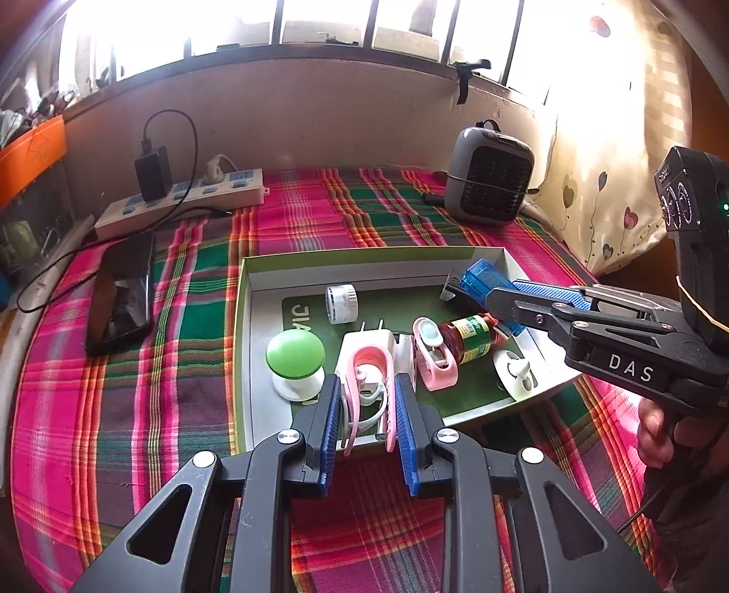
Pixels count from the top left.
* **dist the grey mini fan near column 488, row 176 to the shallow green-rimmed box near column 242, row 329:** 32.7cm
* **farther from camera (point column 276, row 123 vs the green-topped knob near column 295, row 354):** point column 276, row 123
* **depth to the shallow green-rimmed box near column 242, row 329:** 16.7cm
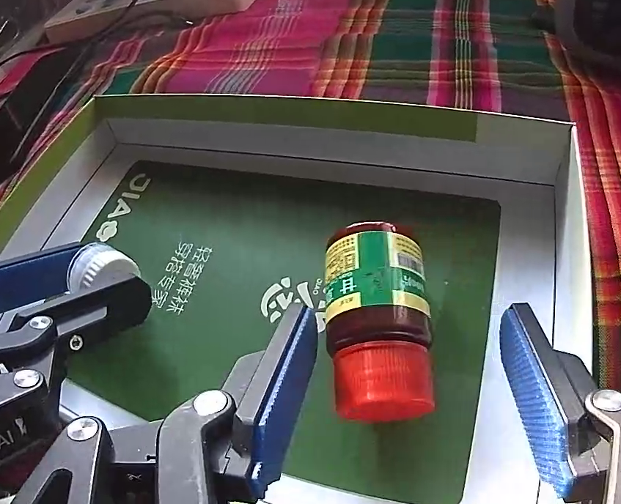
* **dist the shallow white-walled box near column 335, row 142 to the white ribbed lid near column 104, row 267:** 10.7cm
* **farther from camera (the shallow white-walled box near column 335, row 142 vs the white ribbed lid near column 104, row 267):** the shallow white-walled box
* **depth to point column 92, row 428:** 7.7cm
